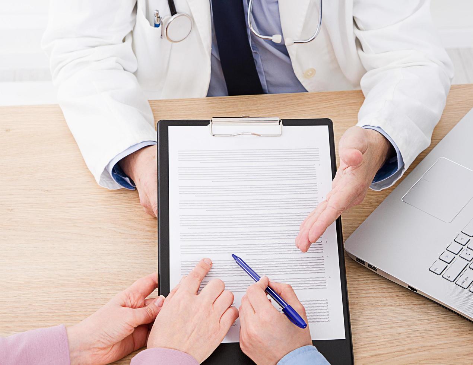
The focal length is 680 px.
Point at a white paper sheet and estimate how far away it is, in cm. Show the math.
Pixel: (255, 214)
Edges: (183, 126), (344, 337)
Size in pixels = √((344 - 183)² + (337 - 126)²) = 265 px
True size ≈ 34.5 cm
Distance = focal length × true size / size in pixels = 680 × 34.5 / 265 = 88.5 cm
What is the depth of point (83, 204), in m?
0.98
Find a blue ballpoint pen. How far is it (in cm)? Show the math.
Pixel: (273, 295)
Edges: (231, 254), (304, 327)
Size in pixels = √((304 - 231)² + (327 - 254)²) = 103 px
True size ≈ 12.4 cm
Distance = focal length × true size / size in pixels = 680 × 12.4 / 103 = 81.9 cm
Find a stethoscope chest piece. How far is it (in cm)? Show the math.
Pixel: (177, 27)
Edges: (166, 38), (189, 16)
Size in pixels = √((189 - 166)² + (38 - 16)²) = 32 px
True size ≈ 5.1 cm
Distance = focal length × true size / size in pixels = 680 × 5.1 / 32 = 108.4 cm
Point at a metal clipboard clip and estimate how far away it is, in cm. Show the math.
Pixel: (247, 122)
Edges: (209, 124), (282, 124)
Size in pixels = 282 - 209 = 73 px
True size ≈ 9.8 cm
Distance = focal length × true size / size in pixels = 680 × 9.8 / 73 = 91.3 cm
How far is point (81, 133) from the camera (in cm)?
100.7
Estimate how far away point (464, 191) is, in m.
0.94
